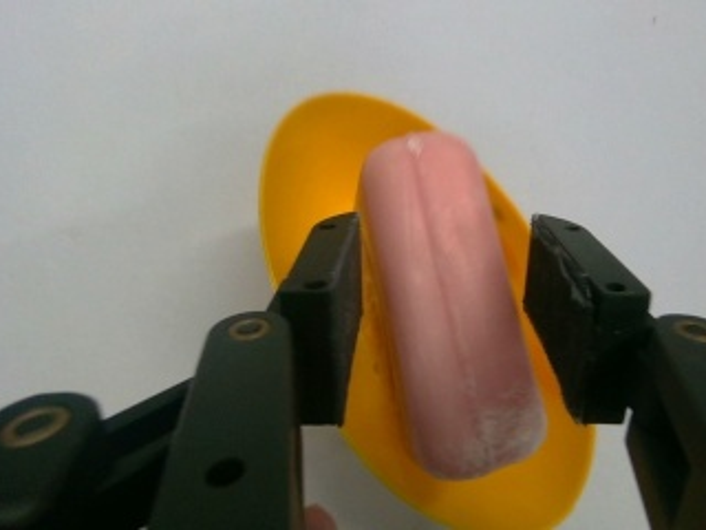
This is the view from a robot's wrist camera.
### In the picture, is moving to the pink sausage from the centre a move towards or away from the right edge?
towards

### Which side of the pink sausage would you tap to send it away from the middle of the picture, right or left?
left

